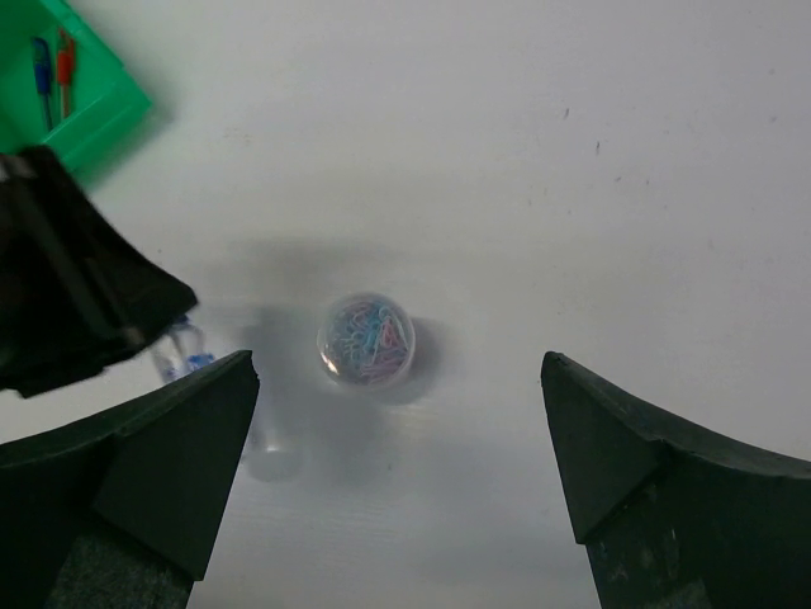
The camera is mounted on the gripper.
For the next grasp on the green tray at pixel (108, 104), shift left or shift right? Left, that's it.
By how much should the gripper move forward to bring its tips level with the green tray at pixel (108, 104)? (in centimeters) About 28.6 centimeters along the axis.
